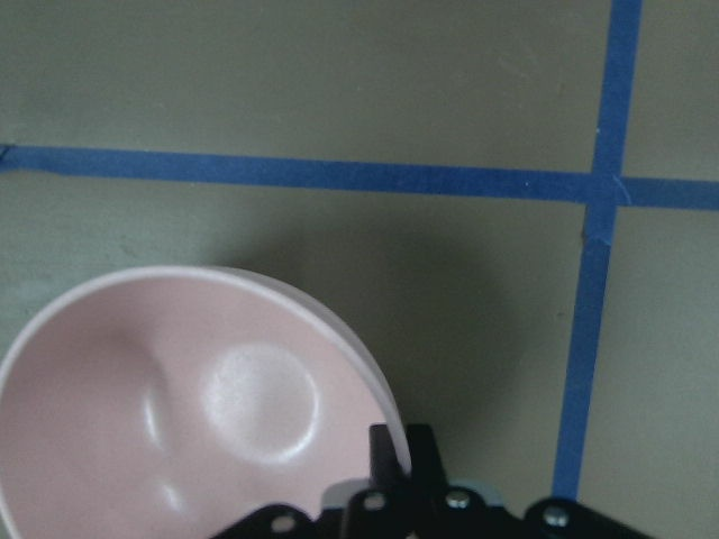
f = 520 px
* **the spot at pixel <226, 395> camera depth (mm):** 192
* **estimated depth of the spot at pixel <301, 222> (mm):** 189
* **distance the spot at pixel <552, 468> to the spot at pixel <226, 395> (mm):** 127
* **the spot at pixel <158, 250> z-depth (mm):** 195
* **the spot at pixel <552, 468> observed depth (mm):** 200
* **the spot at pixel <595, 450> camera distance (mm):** 197
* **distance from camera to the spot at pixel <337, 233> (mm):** 189
